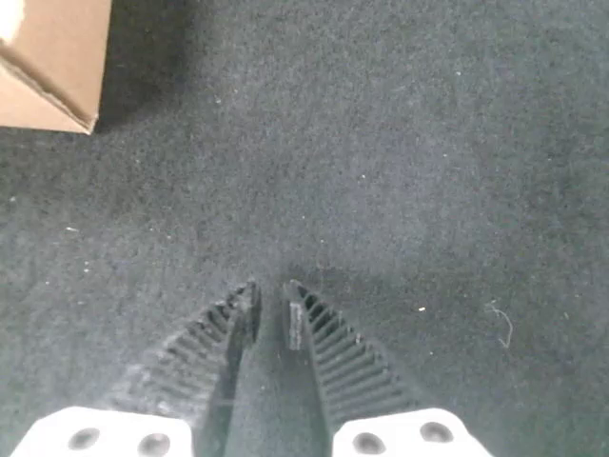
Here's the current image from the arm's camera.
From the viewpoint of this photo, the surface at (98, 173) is 140 millimeters away.
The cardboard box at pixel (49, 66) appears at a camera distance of 106 millimeters.
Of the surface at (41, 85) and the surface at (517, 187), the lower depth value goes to the surface at (41, 85).
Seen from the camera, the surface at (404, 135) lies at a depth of 148 millimeters.
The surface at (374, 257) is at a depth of 144 millimeters.
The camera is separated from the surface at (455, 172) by 148 millimeters.
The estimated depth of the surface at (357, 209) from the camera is 145 millimeters.
